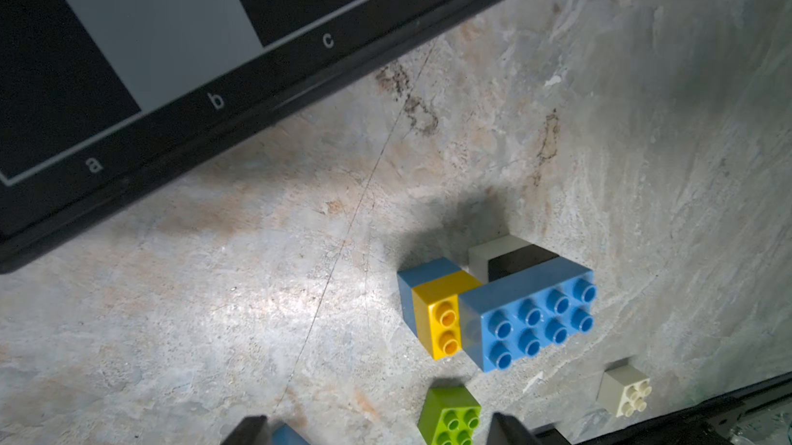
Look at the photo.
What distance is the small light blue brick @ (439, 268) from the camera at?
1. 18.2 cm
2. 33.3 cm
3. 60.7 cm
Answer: 1
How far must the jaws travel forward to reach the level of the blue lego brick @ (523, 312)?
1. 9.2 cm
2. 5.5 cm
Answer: 2
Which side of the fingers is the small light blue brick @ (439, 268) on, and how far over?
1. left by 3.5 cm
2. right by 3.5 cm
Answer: 2
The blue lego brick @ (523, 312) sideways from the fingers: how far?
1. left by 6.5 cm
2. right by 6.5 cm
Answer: 2
